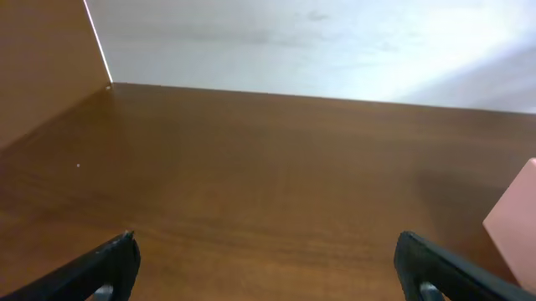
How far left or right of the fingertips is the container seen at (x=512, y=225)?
right by 25.4 cm
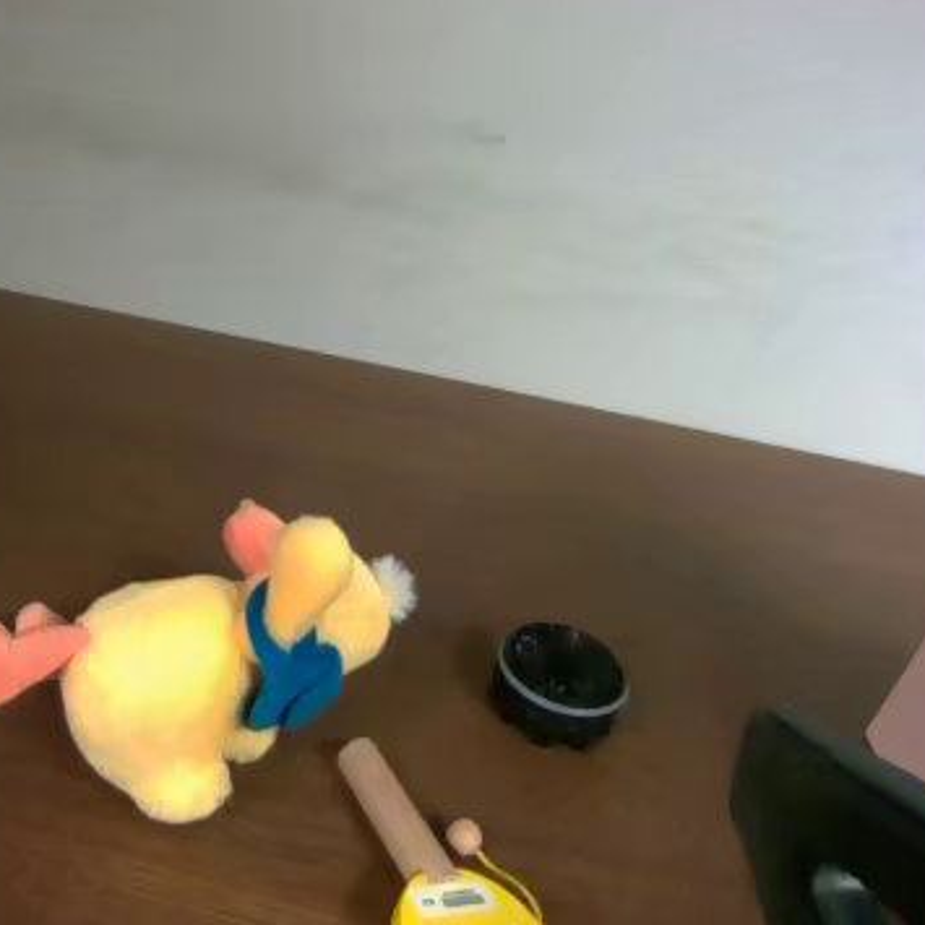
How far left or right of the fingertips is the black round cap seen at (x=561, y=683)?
right by 8.9 cm
